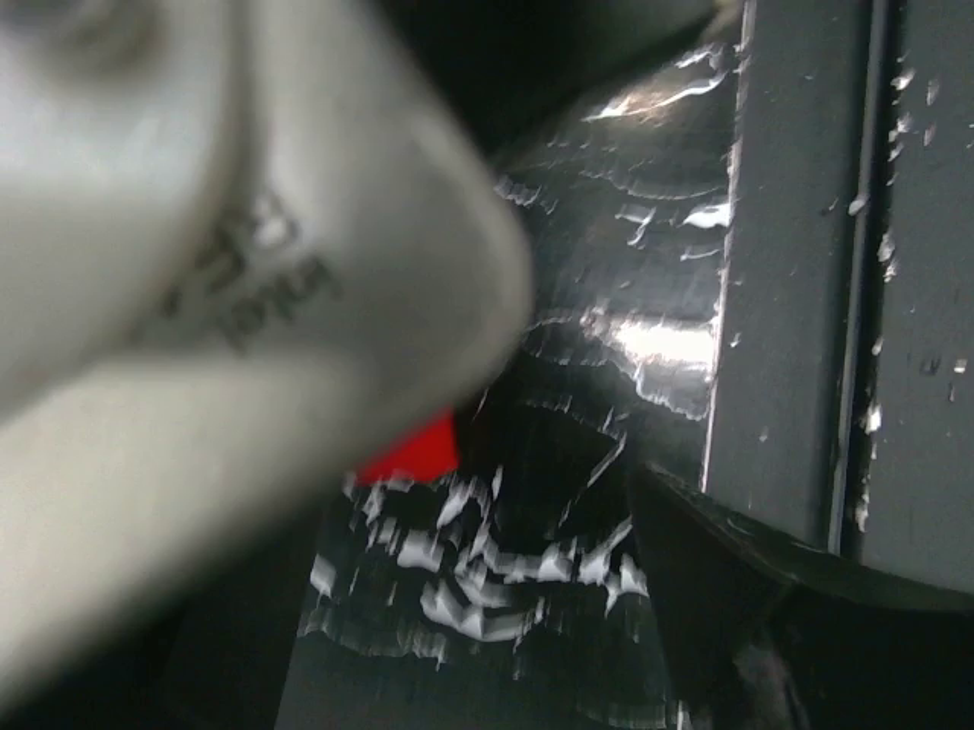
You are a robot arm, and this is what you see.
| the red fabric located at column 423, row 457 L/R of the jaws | Left |
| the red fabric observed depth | 201 mm |
